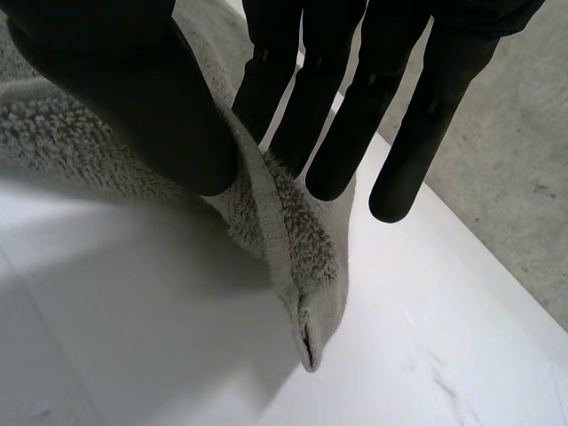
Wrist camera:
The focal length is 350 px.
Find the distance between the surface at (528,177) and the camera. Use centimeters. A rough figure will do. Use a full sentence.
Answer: Relative to the camera, the surface at (528,177) sits at a depth of 49 centimeters.
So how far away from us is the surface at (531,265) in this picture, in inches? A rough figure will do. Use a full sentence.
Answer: Measured from the camera, the surface at (531,265) is 20 inches away.
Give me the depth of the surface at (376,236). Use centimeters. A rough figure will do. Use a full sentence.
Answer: The distance from the camera to the surface at (376,236) is 29 centimeters.
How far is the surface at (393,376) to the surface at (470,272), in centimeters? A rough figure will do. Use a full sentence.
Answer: The real-world distance between the surface at (393,376) and the surface at (470,272) is approximately 26 centimeters.
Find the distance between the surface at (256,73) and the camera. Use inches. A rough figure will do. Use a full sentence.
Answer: From the viewpoint of this photo, the surface at (256,73) is 5 inches away.
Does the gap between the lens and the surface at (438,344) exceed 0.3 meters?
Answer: No
